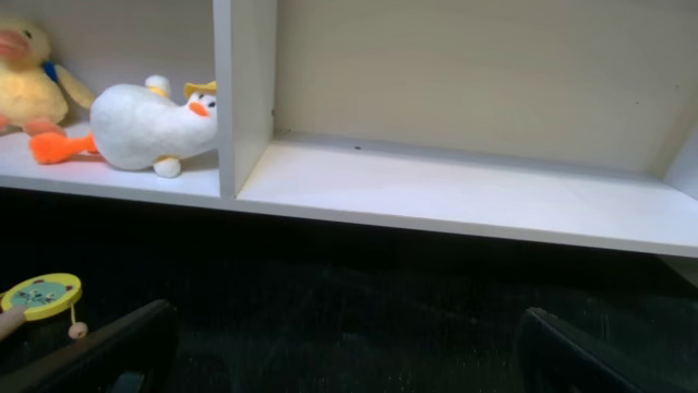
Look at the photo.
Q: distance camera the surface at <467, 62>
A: The depth is 43.9 centimeters.
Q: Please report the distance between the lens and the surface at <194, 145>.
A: Around 31.8 centimeters.
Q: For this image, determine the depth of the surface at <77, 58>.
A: Looks like 41.1 centimeters.
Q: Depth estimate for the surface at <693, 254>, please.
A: 33.2 centimeters, roughly.
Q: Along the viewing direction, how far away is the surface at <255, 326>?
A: 29.3 centimeters, roughly.
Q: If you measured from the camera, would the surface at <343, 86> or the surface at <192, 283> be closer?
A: The surface at <192, 283> is closest.
